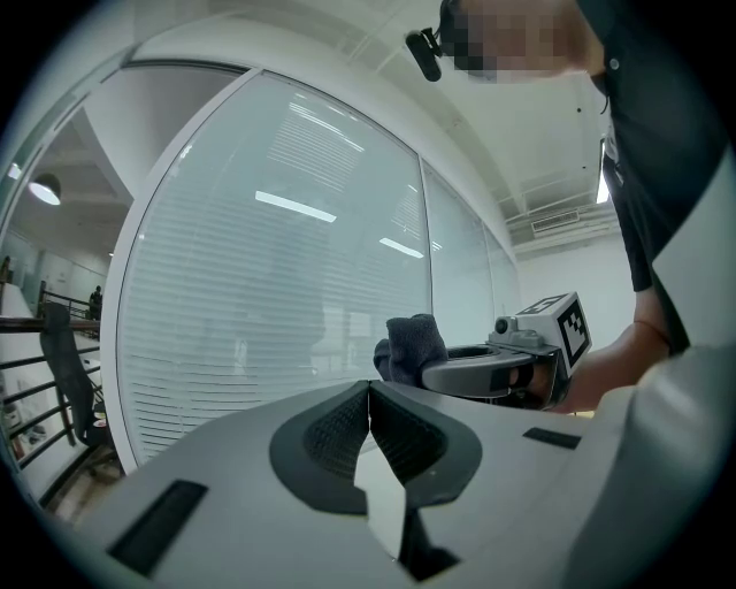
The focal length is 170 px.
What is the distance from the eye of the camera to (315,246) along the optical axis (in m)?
0.505

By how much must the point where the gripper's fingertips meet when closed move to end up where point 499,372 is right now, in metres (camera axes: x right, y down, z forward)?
(0.098, 0.009, 0.003)

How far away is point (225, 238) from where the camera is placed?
0.361m

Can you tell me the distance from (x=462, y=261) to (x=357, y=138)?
94.8cm

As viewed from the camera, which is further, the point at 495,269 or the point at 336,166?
the point at 495,269

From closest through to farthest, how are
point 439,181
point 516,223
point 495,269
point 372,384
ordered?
point 372,384, point 439,181, point 495,269, point 516,223

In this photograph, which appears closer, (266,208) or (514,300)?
(266,208)

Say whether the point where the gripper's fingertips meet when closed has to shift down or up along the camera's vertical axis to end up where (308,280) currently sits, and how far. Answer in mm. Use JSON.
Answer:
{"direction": "up", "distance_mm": 96}

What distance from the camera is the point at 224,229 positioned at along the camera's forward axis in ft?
1.179

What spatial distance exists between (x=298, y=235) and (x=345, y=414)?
0.505 m

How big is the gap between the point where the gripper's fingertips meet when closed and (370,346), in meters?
0.482

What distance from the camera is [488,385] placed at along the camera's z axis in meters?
0.113

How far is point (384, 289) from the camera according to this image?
639mm

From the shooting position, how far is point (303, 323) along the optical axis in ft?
1.507

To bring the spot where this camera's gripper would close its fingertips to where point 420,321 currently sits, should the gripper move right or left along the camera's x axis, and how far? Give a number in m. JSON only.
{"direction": "right", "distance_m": 0.035}

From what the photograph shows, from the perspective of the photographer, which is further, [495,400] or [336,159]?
[336,159]

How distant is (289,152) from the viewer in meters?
0.472

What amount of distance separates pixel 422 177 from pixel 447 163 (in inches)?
26.07

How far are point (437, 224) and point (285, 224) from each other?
0.824m

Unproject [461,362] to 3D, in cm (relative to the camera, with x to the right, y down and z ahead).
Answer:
(7.7, 5.6, 12.8)

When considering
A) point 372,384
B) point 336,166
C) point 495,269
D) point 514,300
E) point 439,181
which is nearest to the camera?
point 372,384

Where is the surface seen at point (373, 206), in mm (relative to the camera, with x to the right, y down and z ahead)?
(21, -357, 656)

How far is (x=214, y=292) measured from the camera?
1.111ft

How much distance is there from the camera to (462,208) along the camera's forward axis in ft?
3.995

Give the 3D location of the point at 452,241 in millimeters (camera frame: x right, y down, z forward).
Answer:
(536, -342, 1012)

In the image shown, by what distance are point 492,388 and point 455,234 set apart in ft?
3.830

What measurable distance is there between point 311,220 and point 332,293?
242 mm
